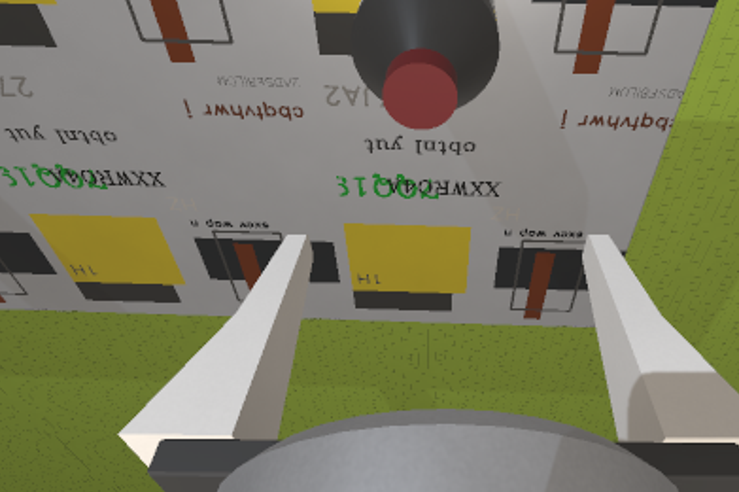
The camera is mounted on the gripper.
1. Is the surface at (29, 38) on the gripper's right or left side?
That's left.
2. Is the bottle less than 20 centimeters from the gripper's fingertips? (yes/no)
Yes.
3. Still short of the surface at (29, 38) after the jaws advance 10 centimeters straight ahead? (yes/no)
Yes.
